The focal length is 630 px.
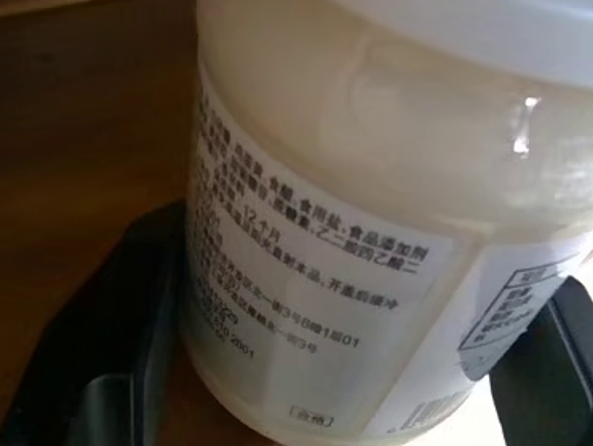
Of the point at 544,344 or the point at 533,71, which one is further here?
the point at 544,344

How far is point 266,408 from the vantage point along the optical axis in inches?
3.37

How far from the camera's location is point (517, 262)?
0.06 metres

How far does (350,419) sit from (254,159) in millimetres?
41

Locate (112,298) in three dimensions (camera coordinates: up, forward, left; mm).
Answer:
(-9, 76, 22)

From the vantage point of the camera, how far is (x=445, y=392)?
0.08 metres

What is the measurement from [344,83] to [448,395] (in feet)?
0.16

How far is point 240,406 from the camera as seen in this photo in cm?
8.8

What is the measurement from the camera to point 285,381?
0.08 meters

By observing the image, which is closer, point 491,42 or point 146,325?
point 491,42

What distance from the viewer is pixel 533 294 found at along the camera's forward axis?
2.68 inches

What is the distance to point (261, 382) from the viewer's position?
0.08 metres

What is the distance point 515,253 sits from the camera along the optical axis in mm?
61

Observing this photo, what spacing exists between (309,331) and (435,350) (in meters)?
0.01

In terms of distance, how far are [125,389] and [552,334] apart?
2.05 inches

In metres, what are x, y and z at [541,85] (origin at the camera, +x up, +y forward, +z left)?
(0.012, 0.052, -0.020)

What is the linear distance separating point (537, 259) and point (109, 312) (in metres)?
0.05

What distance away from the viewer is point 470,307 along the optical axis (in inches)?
2.60

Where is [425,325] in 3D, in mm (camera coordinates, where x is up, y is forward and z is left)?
(-11, 67, -14)
